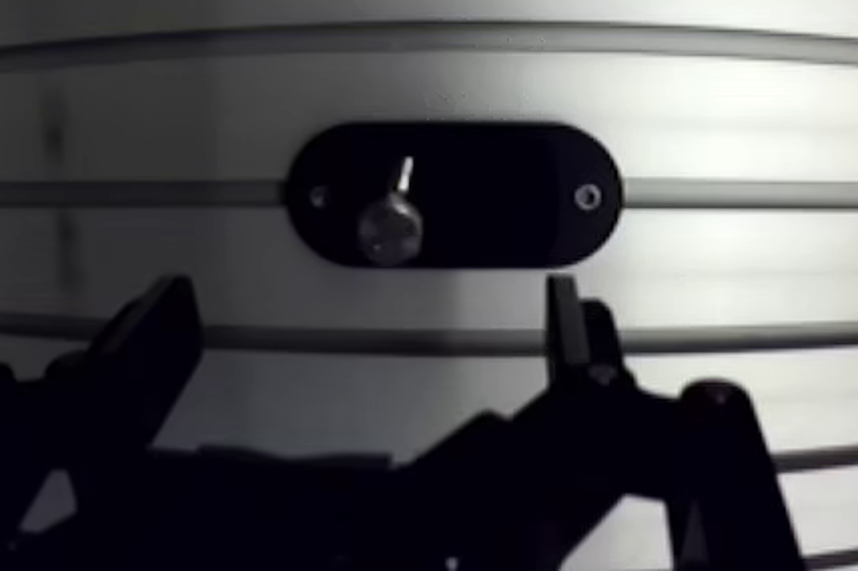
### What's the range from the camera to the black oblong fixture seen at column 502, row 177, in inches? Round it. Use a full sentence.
The estimated depth of the black oblong fixture seen at column 502, row 177 from the camera is 9 in.

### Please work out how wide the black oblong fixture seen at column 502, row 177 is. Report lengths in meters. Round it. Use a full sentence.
Side to side, the width of the black oblong fixture seen at column 502, row 177 is about 0.04 m.

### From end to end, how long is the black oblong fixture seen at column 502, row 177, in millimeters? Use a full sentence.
In real life, the black oblong fixture seen at column 502, row 177 is about 105 mm long.

